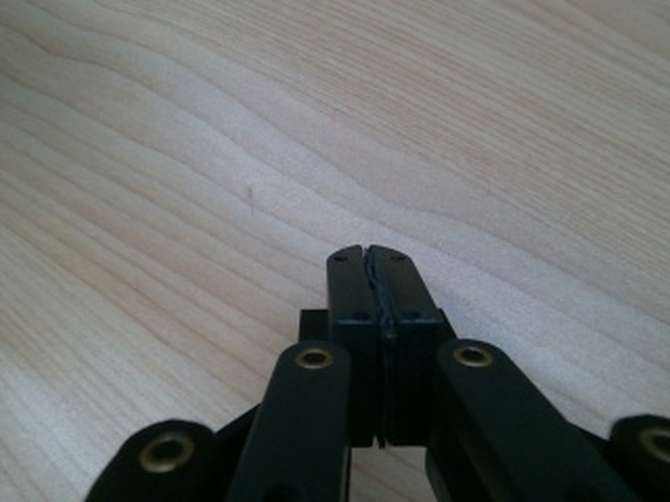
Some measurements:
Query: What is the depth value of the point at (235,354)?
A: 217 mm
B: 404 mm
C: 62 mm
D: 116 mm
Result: D: 116 mm
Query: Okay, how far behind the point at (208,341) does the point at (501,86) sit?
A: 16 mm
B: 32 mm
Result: B: 32 mm
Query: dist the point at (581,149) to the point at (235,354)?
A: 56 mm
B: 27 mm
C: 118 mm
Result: C: 118 mm
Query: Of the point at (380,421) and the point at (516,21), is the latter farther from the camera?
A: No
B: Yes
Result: B: Yes
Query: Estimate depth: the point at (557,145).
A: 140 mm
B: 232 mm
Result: A: 140 mm
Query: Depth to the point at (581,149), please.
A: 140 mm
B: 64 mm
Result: A: 140 mm
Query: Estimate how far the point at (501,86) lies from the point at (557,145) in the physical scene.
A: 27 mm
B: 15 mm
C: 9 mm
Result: A: 27 mm
